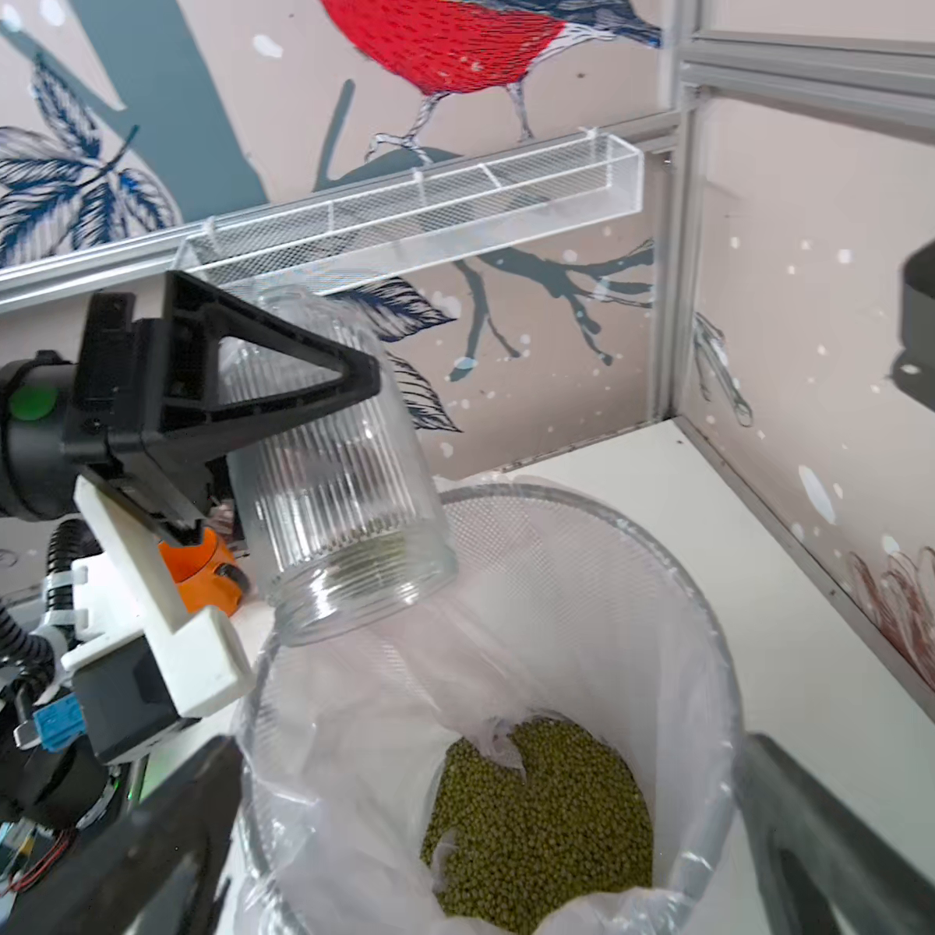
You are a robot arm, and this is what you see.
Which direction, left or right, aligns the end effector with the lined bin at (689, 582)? right
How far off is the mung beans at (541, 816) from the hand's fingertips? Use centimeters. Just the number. 38.0
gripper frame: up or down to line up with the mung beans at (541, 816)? down
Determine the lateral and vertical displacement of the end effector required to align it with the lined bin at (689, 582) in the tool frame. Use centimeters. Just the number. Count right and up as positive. [10.2, -8.1]
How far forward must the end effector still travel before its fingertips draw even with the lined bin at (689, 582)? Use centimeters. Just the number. 15.1
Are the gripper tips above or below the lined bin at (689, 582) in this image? below
